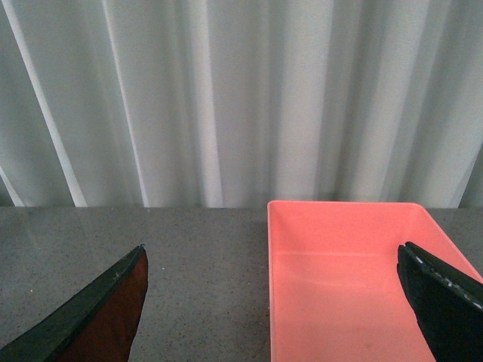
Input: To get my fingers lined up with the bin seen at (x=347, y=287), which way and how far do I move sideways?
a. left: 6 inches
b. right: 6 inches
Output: b
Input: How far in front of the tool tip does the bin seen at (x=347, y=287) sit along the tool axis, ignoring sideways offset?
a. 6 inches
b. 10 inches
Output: b
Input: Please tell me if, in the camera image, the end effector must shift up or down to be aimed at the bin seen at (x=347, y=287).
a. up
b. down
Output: b
